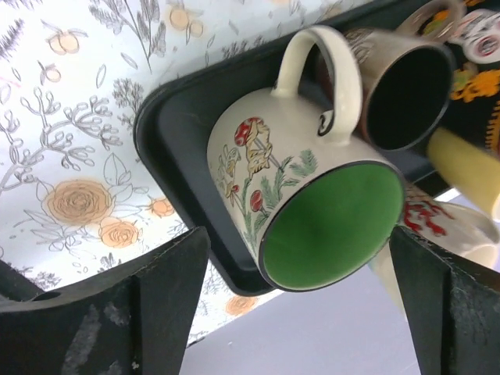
**right shift needed to reach the cream mushroom mug @ (279, 180)?**
Nope.

**The black tray @ (173, 133), relative to the gripper: left side or right side?**
Left.

**How far past the fingertips, in the pointing direction, is the cream mushroom mug @ (279, 180), in m?**
0.036 m.

**How far ahead of the fingertips, in the direction they point, is the black tray @ (173, 133), in m?**
0.099 m.

